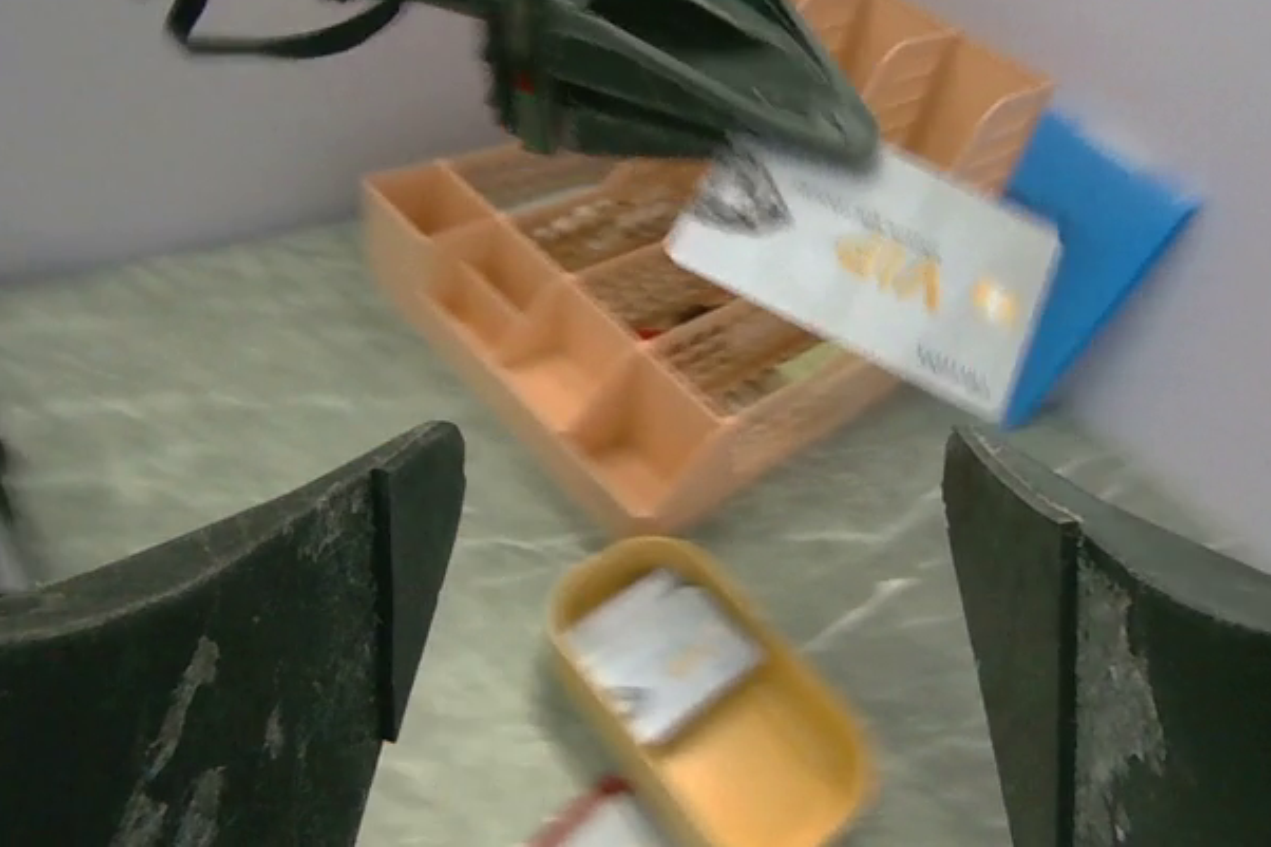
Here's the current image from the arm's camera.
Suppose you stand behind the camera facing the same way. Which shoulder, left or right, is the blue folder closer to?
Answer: Right
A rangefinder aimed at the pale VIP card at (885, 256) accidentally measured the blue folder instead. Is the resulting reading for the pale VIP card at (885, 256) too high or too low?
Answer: Too high
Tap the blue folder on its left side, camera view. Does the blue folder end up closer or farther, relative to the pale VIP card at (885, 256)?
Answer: Farther
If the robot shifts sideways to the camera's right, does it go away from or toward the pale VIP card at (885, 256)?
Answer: Toward
